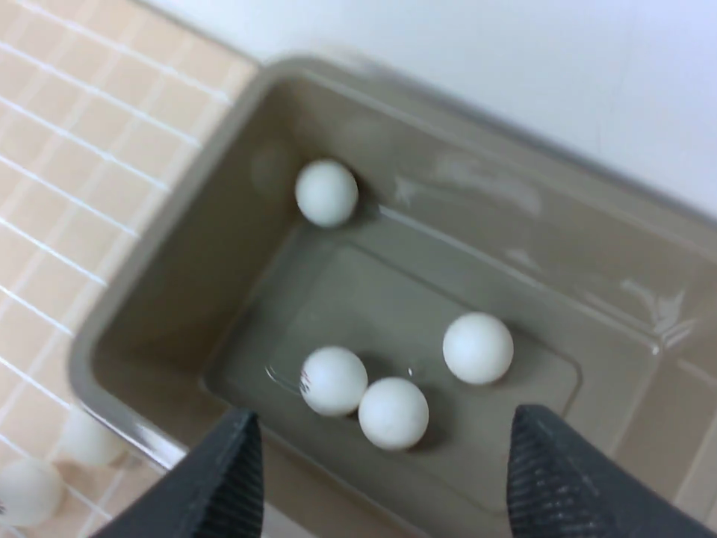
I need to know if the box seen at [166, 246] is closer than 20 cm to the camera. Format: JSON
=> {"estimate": false}
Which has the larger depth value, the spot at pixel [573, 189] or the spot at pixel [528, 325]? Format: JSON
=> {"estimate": "spot at pixel [528, 325]"}
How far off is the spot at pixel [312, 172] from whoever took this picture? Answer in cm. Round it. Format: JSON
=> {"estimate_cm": 44}
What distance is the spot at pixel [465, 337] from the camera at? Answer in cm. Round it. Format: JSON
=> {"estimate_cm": 38}
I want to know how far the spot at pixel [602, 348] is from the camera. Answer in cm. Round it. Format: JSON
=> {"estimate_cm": 40}
